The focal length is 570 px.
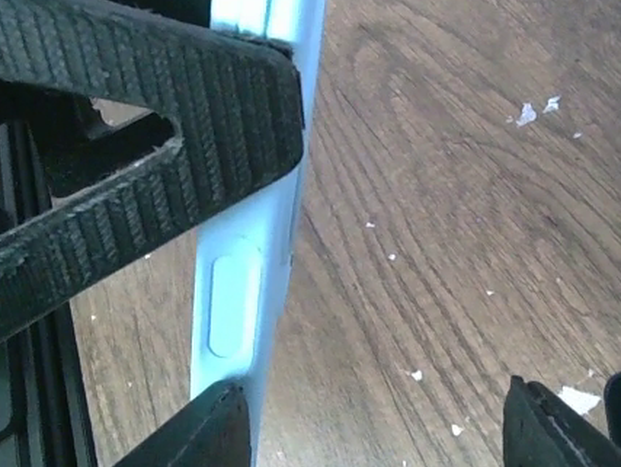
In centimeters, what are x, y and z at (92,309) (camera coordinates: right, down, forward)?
(-15.0, 5.2, 41.1)

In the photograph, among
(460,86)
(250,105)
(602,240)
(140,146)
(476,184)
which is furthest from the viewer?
(460,86)

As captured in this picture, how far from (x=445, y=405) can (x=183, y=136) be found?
0.810 feet

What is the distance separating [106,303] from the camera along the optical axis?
0.41 metres

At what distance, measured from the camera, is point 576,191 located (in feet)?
0.96

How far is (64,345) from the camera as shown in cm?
40.9

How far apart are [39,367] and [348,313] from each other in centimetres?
22.5

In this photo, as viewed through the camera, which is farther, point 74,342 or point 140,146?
point 74,342

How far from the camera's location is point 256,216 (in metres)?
0.08

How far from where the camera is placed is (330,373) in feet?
1.03

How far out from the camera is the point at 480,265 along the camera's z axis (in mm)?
300

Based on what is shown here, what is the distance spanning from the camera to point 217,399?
0.290ft

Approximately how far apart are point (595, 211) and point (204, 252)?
0.26 meters

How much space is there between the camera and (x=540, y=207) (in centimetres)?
29.8

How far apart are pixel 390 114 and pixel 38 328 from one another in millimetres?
289

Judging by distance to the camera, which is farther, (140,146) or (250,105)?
(140,146)

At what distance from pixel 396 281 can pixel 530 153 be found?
0.11 metres

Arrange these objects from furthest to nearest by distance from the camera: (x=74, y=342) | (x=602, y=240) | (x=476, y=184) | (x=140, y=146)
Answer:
(x=74, y=342) > (x=476, y=184) > (x=602, y=240) > (x=140, y=146)

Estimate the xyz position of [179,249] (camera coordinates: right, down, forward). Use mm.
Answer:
(-88, 11, 399)

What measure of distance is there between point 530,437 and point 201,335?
0.05m

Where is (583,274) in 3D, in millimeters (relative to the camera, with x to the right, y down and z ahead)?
(138, 21, 275)

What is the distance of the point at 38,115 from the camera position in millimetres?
150

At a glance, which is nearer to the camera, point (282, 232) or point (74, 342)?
point (282, 232)
